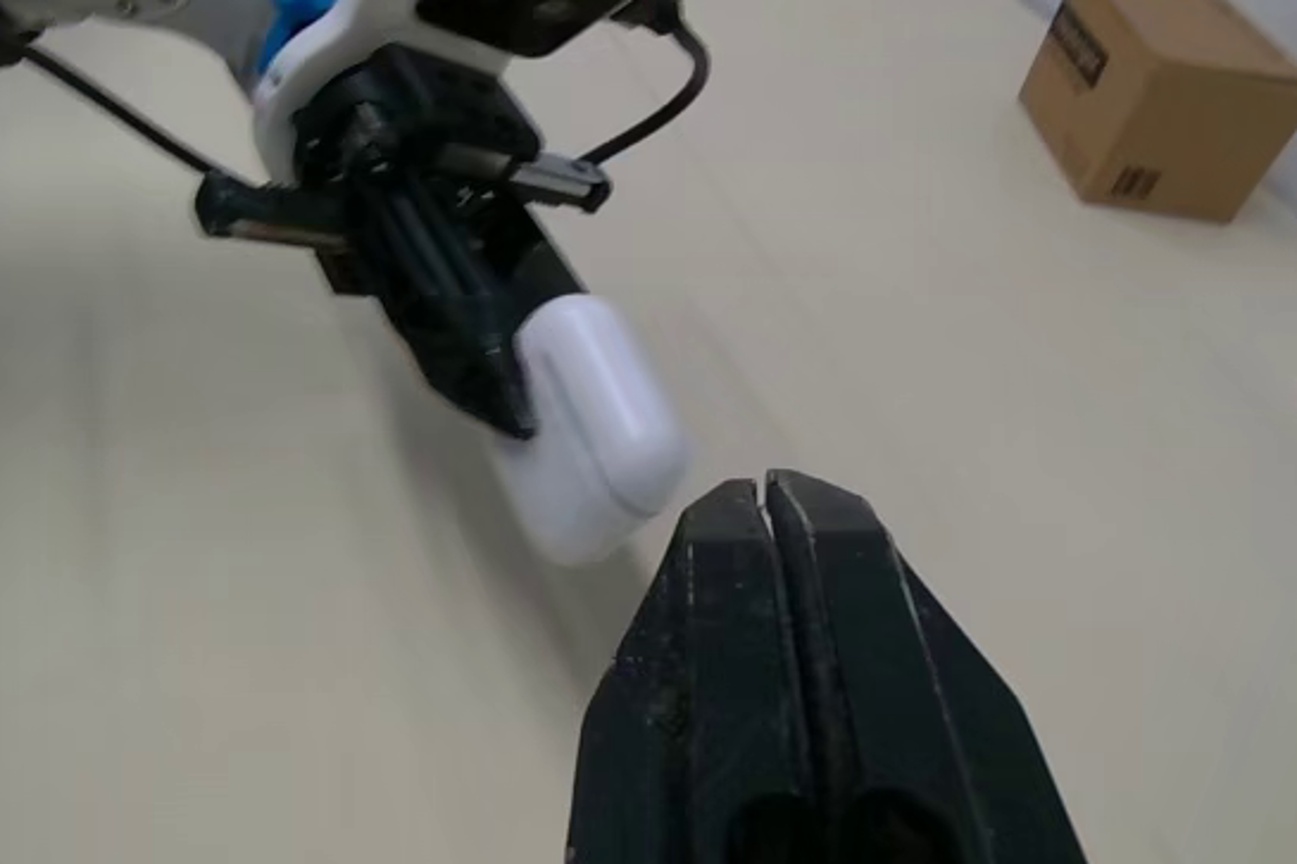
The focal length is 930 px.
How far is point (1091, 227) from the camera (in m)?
0.537
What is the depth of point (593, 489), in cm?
20.3
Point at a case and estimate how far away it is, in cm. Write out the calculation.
Location: (589, 448)
Edge pixels: (522, 323), (632, 534)
Span in the image = √((632 - 522)² + (534 - 323)²) = 238 px
Real span ≈ 5.4 cm
Depth = focal length · real span / span in the image = 930 · 5.4 / 238 = 21.1 cm
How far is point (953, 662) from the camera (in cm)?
6.7
